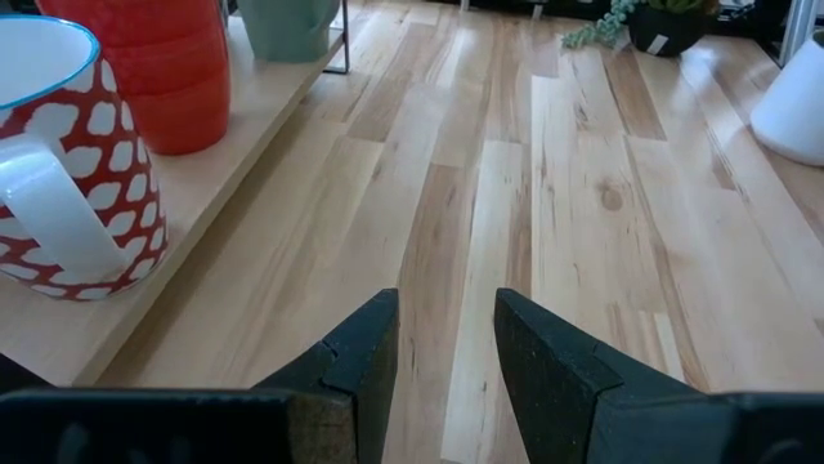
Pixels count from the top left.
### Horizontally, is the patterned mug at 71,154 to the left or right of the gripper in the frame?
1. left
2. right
1. left

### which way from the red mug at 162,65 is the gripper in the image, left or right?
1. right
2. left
1. right

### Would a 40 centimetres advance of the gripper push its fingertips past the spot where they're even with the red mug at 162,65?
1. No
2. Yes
2. Yes

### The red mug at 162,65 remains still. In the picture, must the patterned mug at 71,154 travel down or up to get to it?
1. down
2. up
2. up

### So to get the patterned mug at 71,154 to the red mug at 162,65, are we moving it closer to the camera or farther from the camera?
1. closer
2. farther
2. farther

